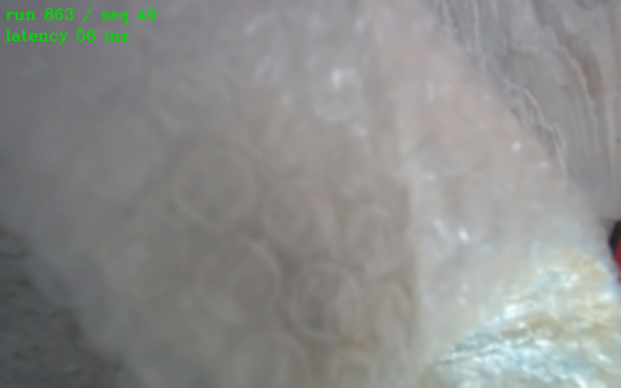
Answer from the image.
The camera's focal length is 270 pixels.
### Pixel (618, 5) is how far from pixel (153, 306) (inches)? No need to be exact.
18

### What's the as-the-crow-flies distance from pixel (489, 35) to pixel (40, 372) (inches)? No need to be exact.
9

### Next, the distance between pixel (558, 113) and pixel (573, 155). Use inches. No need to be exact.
2

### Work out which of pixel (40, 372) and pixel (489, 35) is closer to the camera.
pixel (40, 372)

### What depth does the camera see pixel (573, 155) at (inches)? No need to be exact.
9

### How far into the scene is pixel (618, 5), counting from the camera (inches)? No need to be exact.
10

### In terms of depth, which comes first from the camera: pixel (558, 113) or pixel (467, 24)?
pixel (467, 24)

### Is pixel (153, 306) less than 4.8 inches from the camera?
yes

